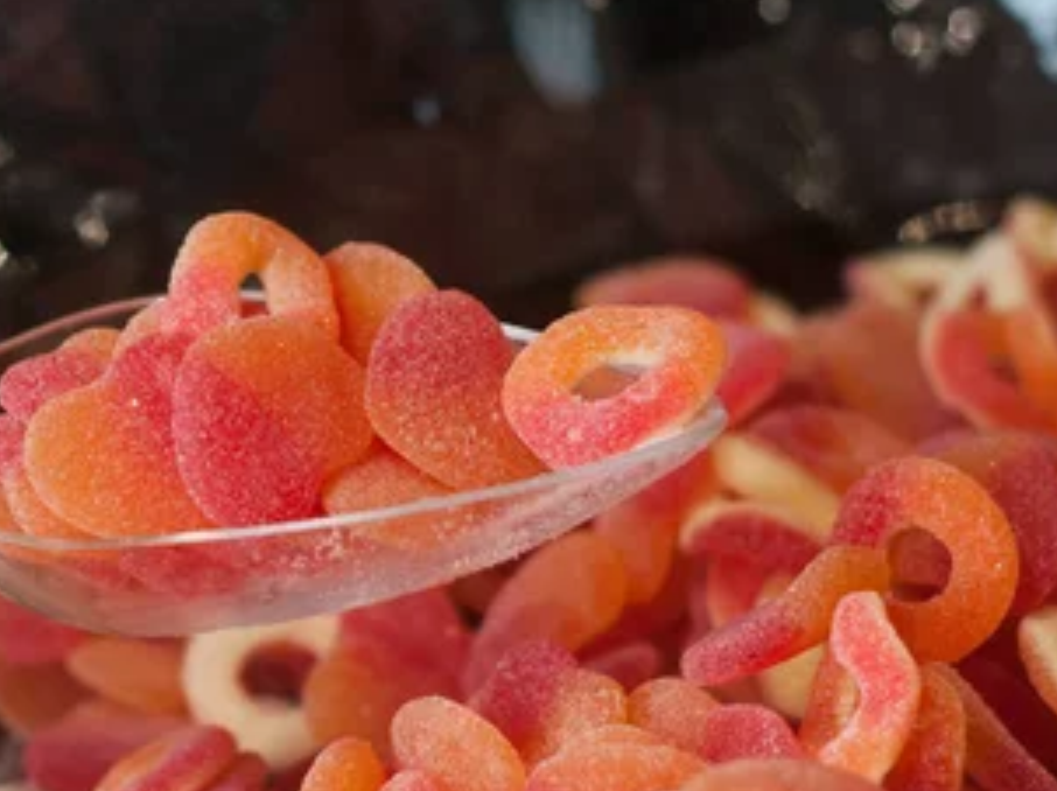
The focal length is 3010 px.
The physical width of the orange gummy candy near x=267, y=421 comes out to 3.3 centimetres.
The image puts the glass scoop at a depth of 51.7 centimetres.
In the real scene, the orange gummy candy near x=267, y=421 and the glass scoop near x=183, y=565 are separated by 3.1 centimetres, point to point.
